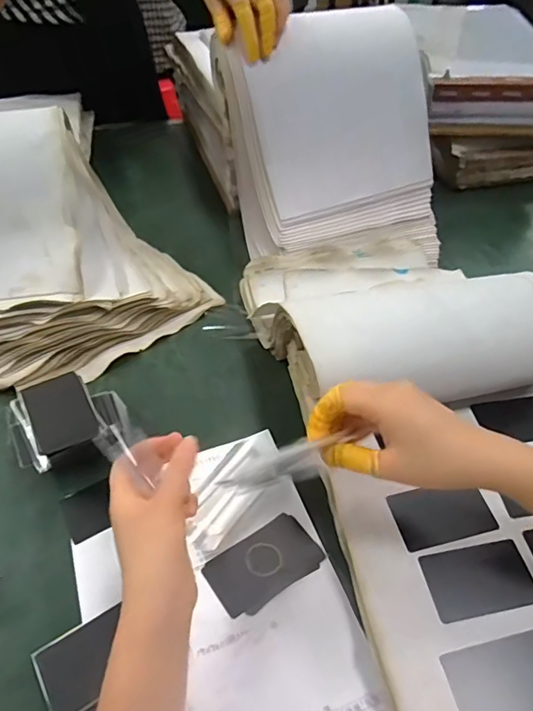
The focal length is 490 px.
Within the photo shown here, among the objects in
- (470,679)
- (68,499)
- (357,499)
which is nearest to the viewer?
(470,679)

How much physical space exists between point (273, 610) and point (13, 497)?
0.27 meters

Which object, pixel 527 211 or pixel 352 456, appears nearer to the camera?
pixel 352 456

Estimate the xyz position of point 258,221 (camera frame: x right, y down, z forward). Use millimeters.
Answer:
(-10, -190, 749)

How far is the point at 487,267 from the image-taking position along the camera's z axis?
2.375ft

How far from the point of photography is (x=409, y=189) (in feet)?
2.44

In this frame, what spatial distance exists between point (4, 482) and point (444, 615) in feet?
1.37

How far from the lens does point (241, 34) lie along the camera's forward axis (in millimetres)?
658

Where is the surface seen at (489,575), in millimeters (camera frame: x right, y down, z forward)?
(180, 178, 371)

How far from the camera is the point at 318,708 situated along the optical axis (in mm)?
342

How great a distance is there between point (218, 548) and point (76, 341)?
0.31 metres

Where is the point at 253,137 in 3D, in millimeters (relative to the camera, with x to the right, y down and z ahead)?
(-14, -286, 701)

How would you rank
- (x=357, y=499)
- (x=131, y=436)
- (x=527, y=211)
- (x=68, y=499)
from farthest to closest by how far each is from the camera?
1. (x=527, y=211)
2. (x=131, y=436)
3. (x=68, y=499)
4. (x=357, y=499)

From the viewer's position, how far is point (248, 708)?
0.34m

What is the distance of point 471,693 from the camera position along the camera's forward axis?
0.31 metres

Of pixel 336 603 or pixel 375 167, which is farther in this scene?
pixel 375 167

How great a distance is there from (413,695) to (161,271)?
57.2cm

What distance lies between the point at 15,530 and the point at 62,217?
39.8 centimetres

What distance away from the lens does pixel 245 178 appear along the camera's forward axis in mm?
749

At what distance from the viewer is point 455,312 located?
1.523 feet

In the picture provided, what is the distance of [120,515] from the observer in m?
0.34

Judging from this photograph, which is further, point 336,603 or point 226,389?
point 226,389
